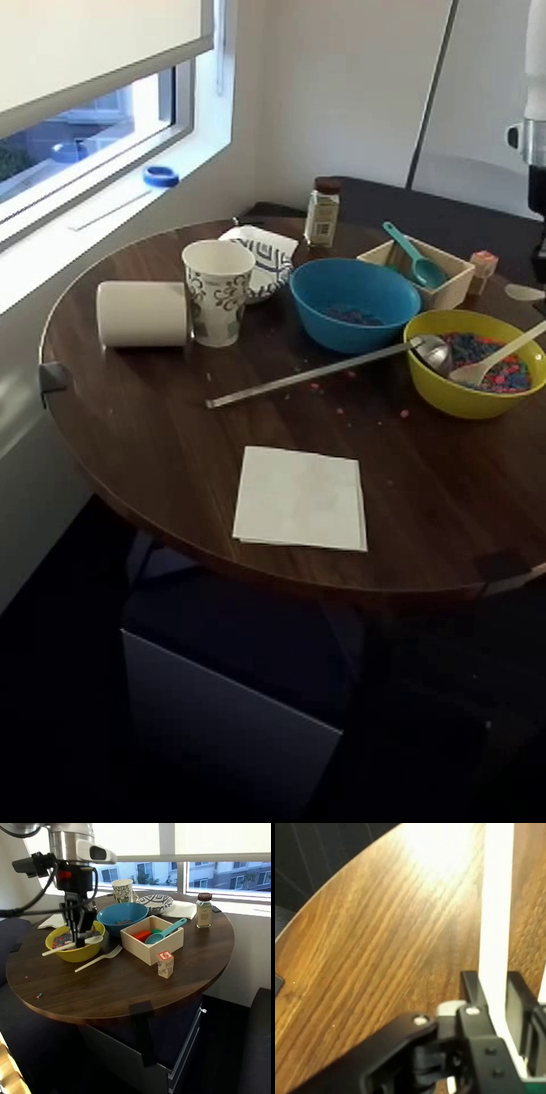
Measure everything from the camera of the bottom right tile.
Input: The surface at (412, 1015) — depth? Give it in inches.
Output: 4.8
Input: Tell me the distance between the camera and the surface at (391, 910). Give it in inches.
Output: 10.8
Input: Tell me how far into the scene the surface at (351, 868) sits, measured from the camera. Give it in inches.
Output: 10.9
